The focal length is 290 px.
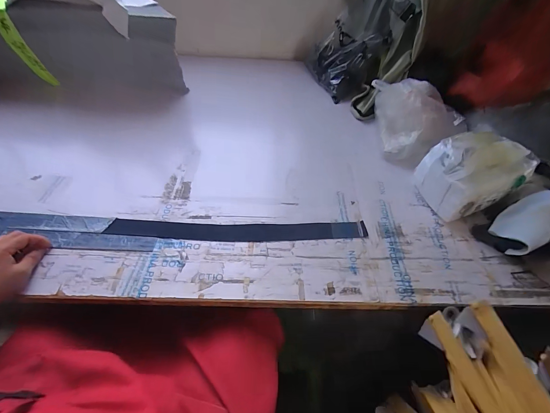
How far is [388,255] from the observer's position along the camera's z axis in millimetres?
537

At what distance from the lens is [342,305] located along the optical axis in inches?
18.95

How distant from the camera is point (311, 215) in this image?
59.9cm

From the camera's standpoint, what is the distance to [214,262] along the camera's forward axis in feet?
1.717

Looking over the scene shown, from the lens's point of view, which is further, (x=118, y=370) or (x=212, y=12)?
(x=212, y=12)

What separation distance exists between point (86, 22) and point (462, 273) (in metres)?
1.014

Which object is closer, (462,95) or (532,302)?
(532,302)

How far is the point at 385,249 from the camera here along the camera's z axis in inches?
21.53

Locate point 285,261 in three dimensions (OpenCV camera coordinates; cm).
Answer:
(2.1, 10.0, 52.9)

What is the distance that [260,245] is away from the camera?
54.8 centimetres

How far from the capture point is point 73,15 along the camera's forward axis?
0.726 m

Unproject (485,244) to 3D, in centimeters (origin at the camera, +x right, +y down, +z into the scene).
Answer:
(40.8, 7.4, 55.4)

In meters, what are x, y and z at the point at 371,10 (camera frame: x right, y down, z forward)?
(0.277, -0.561, 0.830)

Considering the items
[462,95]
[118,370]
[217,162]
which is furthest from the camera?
[217,162]

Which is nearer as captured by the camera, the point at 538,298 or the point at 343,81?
the point at 538,298

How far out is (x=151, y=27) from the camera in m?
0.703

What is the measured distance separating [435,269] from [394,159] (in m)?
0.291

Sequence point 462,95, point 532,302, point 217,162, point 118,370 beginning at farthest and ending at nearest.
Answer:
point 217,162, point 462,95, point 532,302, point 118,370

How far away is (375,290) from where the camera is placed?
494 millimetres

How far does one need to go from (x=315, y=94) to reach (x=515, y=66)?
0.507 m

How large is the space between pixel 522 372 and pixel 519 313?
0.159 metres

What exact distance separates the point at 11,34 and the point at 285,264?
869mm

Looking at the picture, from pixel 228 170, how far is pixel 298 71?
402 mm
